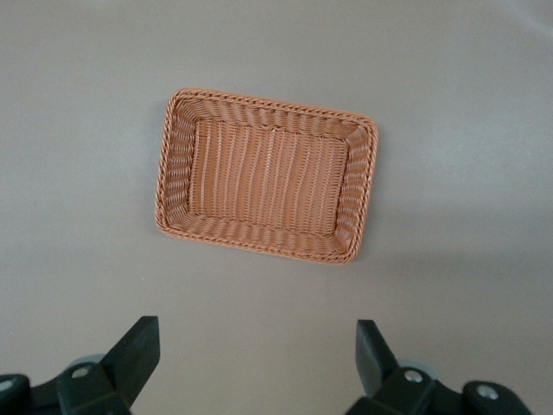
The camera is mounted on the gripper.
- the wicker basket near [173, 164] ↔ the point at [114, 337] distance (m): 0.361
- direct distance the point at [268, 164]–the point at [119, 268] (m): 0.343
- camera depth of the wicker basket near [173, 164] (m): 0.568
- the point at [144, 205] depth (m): 0.617
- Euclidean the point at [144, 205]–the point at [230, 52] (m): 0.315
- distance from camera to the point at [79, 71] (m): 0.599
